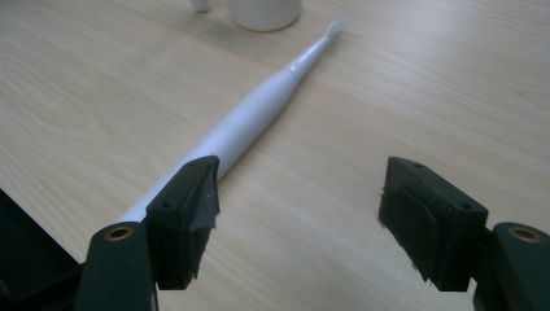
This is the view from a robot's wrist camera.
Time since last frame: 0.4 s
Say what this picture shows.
A white electric toothbrush lies on a light wood-grain surface, with the two dark jaws of a gripper in the foreground.
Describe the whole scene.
A white electric toothbrush lies diagonally across a pale wooden surface, its brush head pointing toward the top of the picture. Two dark gripper fingers reach in from the lower left and lower right, held apart with nothing between their tips. At the top edge, the lower parts of a white rounded object and a smaller white object are partly in view.
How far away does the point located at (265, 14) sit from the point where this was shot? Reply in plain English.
It's about 9.5in away.
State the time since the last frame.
0.4 s
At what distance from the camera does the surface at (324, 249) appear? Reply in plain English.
About 6.0in.
